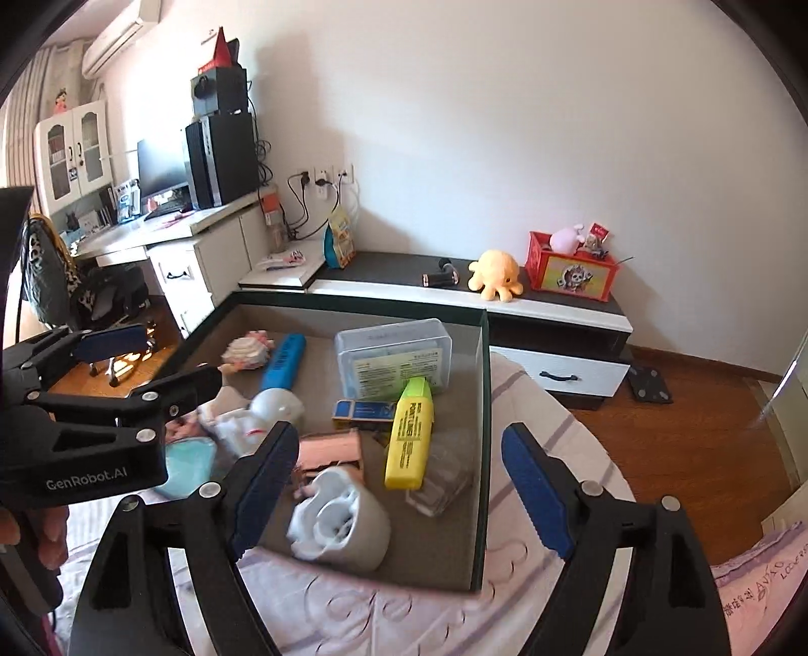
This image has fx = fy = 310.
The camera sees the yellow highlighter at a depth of 19 cm.
